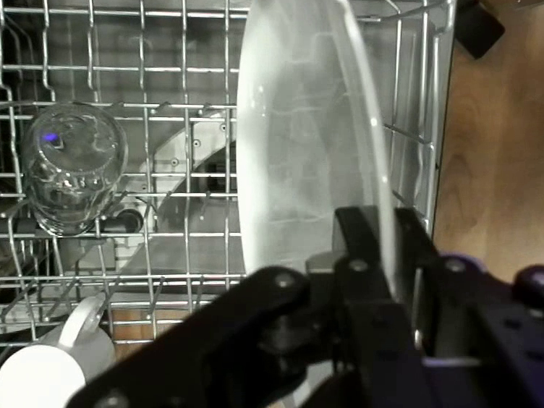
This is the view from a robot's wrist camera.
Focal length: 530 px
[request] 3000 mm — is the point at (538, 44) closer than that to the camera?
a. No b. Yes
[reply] b.
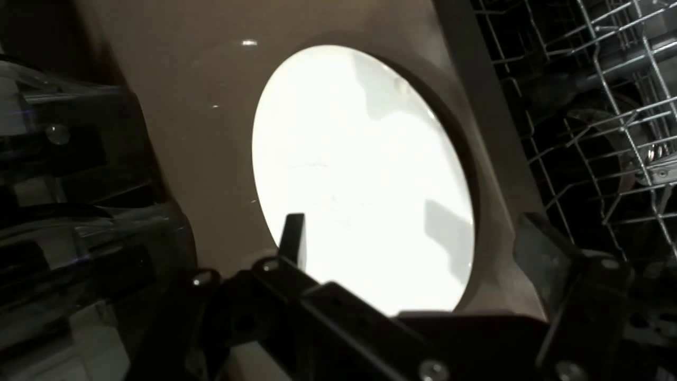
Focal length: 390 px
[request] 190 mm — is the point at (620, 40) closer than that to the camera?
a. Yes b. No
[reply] b.
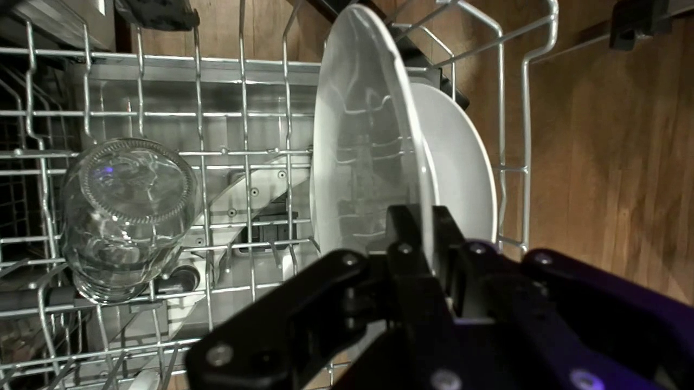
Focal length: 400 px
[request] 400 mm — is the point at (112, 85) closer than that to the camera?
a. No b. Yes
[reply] a.
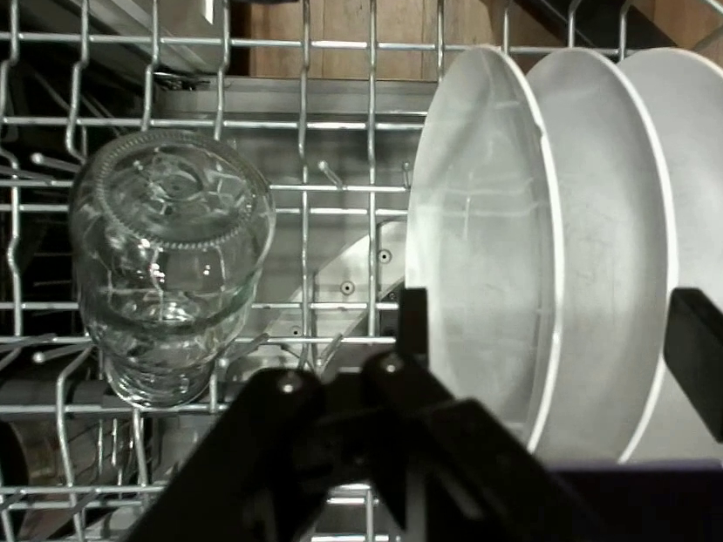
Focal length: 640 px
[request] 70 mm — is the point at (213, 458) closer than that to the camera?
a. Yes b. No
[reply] b.
